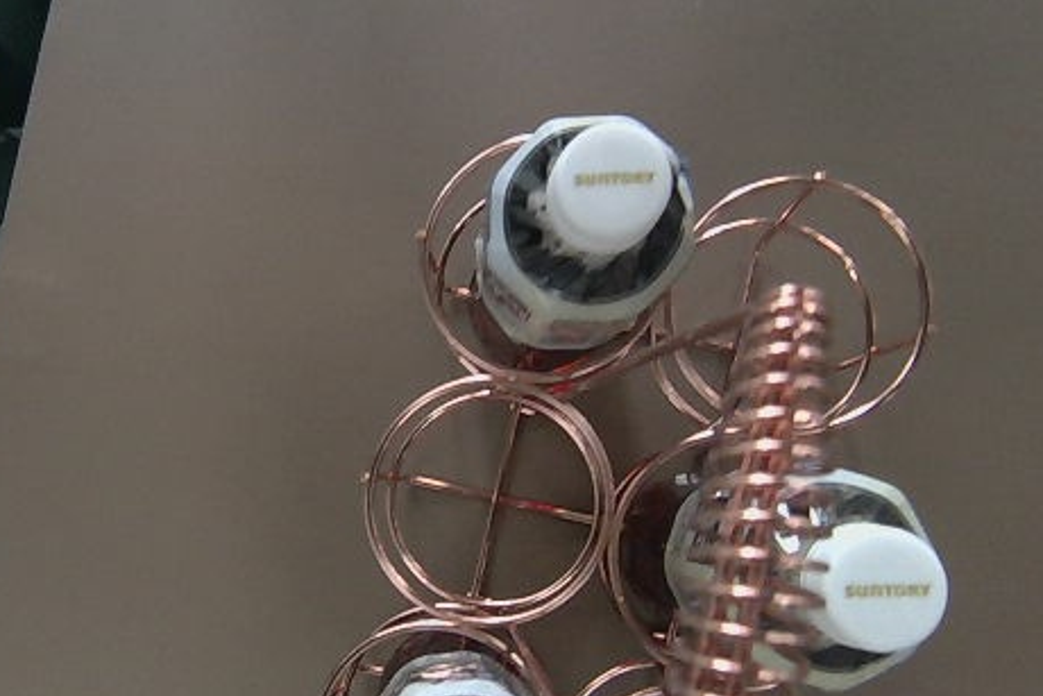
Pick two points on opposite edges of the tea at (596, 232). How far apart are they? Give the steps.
True span ~ 5.9 cm
Edges: (481, 232), (690, 232)
Apparent span = 690 - 481 = 209 px
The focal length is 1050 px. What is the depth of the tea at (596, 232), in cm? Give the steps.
Distance from the camera = focal length * true span / apparent span = 1050 * 5.9 / 209 = 29.6 cm
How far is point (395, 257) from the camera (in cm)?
49.7
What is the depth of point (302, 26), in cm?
51.0
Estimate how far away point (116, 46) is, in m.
0.524
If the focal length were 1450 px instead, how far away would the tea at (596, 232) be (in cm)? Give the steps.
Distance from the camera = focal length * true span / apparent span = 1450 * 5.9 / 209 = 40.9 cm
